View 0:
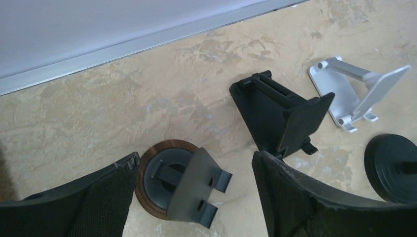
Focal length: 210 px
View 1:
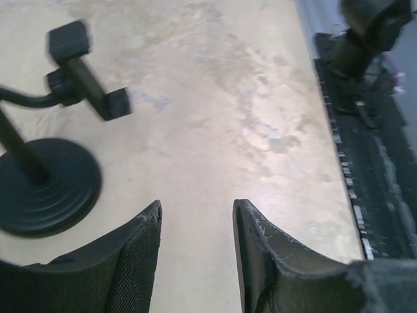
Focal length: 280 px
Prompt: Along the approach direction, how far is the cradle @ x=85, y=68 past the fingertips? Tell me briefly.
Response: 9.1cm more.

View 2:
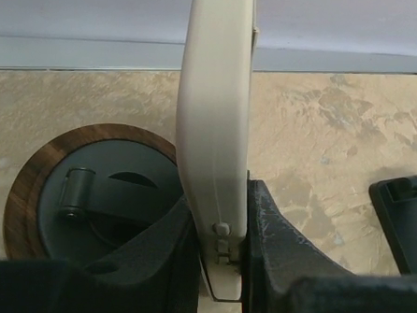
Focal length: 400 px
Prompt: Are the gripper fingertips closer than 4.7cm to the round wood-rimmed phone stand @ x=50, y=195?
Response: no

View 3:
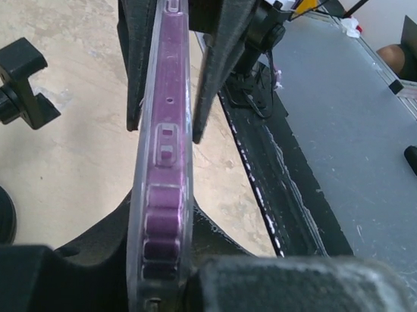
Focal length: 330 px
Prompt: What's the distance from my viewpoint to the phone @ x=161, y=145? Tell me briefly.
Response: Its depth is about 6.2cm.

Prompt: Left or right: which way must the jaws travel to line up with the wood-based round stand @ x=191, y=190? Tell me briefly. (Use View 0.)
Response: Confirmed: left.

